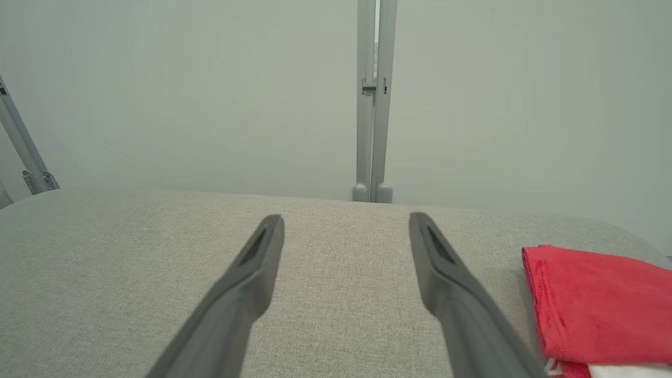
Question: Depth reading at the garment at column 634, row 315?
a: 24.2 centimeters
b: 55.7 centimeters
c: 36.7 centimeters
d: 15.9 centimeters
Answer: a

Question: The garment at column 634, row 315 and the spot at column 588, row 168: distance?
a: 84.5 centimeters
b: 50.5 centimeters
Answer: b

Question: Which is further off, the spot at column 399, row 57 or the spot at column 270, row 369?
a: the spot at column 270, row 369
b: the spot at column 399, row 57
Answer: b

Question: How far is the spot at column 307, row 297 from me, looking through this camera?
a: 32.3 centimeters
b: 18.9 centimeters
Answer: a

